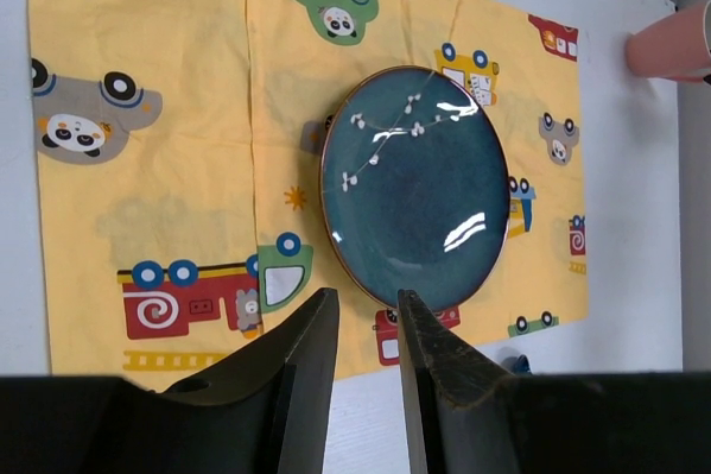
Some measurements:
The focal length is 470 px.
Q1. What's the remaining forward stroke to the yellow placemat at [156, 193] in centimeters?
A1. 13.6 cm

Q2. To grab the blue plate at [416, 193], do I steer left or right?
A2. right

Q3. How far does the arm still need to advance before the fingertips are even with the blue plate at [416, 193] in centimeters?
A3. 22.0 cm

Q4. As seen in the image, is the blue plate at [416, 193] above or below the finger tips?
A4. above

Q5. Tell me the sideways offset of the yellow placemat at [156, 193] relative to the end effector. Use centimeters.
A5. left 14.2 cm

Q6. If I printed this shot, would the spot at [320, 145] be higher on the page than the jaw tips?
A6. yes

